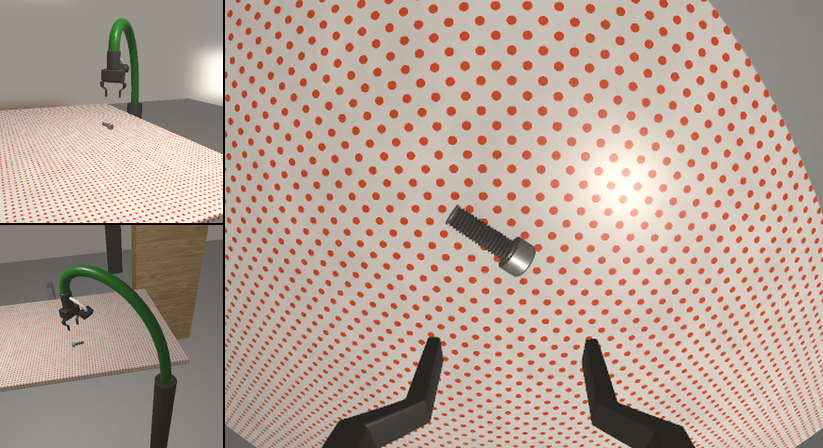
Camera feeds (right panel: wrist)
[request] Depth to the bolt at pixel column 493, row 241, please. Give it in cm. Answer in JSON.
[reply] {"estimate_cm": 23.8}
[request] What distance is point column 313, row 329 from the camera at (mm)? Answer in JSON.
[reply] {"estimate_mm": 295}
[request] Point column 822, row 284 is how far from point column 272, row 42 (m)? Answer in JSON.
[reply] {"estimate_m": 0.517}
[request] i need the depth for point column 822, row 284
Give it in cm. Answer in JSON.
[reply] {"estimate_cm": 28.1}
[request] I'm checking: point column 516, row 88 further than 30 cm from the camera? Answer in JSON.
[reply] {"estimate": false}
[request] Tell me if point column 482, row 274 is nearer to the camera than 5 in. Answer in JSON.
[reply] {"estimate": false}
